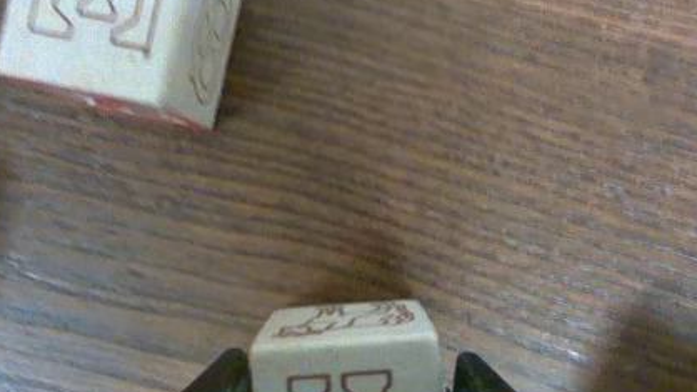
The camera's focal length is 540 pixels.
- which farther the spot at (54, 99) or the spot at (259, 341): The spot at (54, 99)
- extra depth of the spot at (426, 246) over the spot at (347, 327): 2.6 cm
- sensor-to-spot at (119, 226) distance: 11.9 cm
